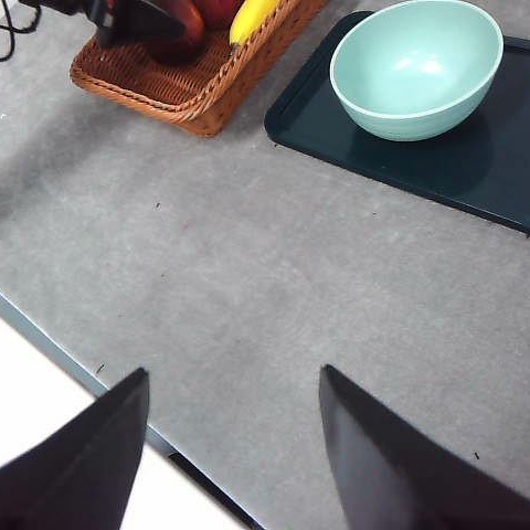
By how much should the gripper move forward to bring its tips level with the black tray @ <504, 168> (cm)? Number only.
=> 25.8
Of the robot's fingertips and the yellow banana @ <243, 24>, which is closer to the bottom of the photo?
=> the robot's fingertips
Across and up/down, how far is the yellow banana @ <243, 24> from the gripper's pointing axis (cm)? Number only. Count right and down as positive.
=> [1.1, -11.1]
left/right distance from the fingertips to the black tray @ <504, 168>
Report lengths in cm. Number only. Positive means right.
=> 19.6
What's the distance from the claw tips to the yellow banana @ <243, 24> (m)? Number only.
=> 0.422
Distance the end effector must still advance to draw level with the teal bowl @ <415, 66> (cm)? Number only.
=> 34.8
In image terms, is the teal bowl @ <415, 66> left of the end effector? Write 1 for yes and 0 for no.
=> 0
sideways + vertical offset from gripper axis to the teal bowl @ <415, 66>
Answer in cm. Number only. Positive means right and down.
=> [15.4, -7.4]
